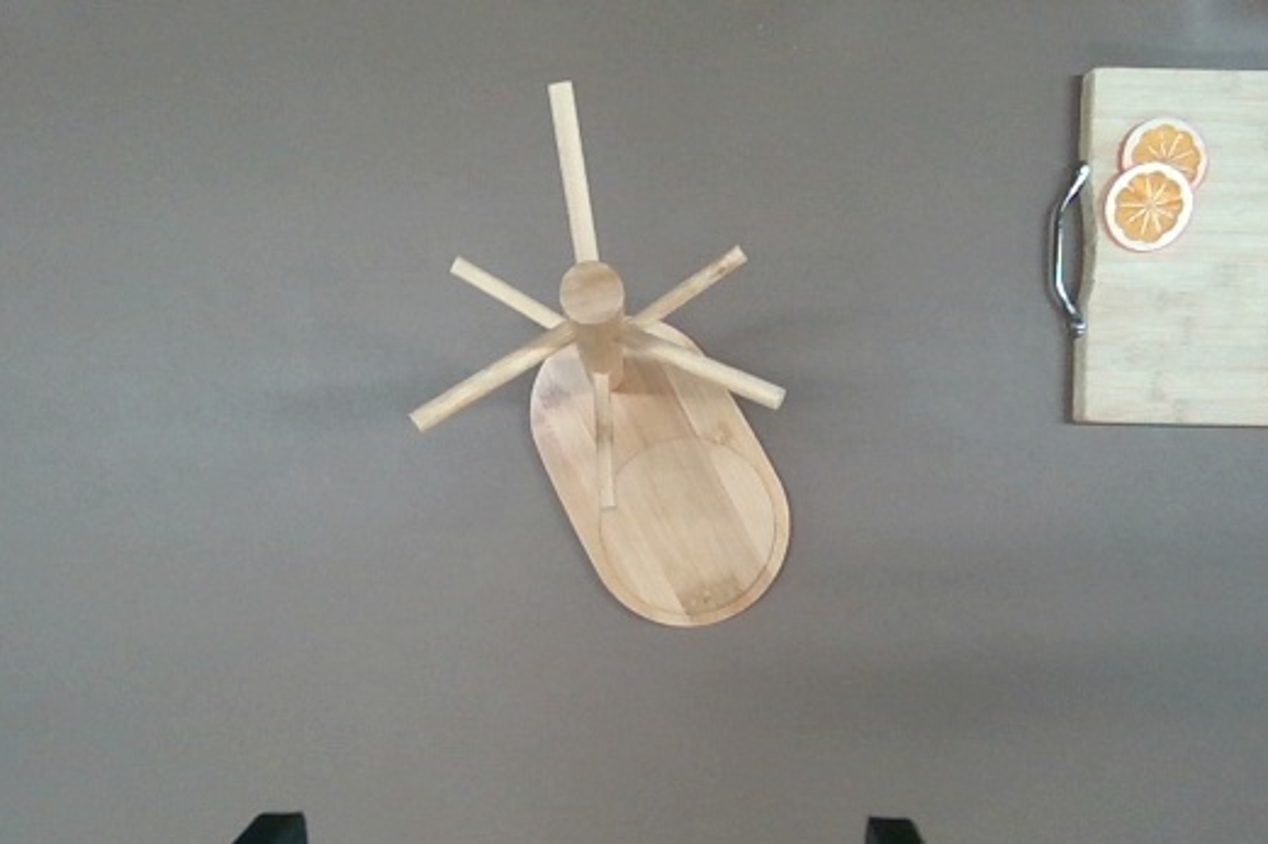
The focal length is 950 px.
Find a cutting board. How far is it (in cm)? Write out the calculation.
Location: (1181, 346)
Edges: (1244, 425), (1250, 72)
Size in the image = sqrt((1250 - 1244)^2 + (425 - 72)^2) = 353 px
Actual size ≈ 23.7 cm
Depth = focal length * actual size / size in the image = 950 * 23.7 / 353 = 63.8 cm
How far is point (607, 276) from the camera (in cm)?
35.0
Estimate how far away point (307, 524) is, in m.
0.639
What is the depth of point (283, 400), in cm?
63.4
